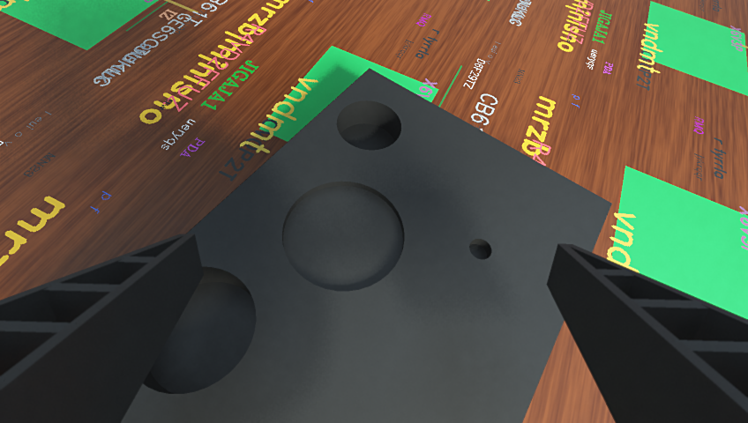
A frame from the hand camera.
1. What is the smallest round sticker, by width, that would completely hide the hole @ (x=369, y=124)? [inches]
1.1
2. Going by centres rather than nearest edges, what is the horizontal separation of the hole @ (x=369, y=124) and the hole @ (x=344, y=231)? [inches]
2.1
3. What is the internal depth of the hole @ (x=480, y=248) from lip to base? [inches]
0.2
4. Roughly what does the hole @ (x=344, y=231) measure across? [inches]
1.8
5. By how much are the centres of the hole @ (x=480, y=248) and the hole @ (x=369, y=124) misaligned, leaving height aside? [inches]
2.8
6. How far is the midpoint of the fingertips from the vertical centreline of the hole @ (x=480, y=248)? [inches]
1.8
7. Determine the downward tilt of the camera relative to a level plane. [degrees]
60
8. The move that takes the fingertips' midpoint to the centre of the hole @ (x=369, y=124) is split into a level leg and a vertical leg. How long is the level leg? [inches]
3.0
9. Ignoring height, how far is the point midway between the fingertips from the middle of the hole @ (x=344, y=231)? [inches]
0.9
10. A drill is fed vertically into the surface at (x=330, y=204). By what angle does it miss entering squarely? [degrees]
0
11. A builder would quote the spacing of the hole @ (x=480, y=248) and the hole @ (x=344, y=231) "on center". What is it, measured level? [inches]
2.0
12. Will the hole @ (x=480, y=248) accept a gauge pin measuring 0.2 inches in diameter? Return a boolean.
true
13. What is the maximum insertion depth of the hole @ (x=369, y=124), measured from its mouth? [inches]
0.6
